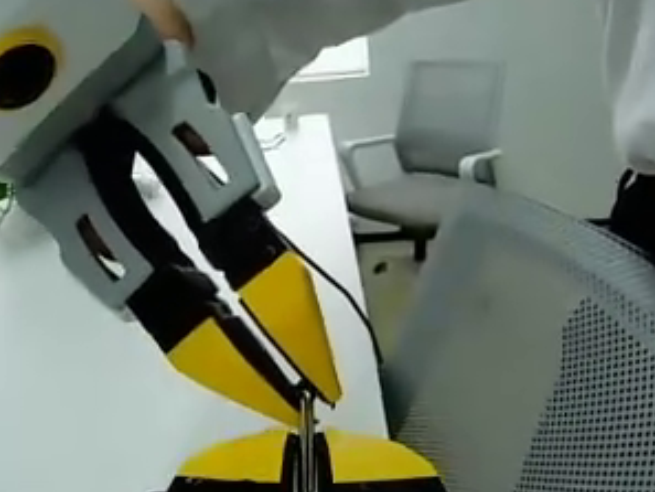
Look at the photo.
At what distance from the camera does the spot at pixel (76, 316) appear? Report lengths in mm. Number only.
457

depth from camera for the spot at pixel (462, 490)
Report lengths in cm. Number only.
24.5

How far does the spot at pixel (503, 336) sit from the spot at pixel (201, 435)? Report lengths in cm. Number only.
21.1

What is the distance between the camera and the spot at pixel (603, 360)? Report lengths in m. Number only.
0.192

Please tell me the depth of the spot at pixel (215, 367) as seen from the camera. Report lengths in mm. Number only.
135

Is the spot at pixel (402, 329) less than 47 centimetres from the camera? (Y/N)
Y

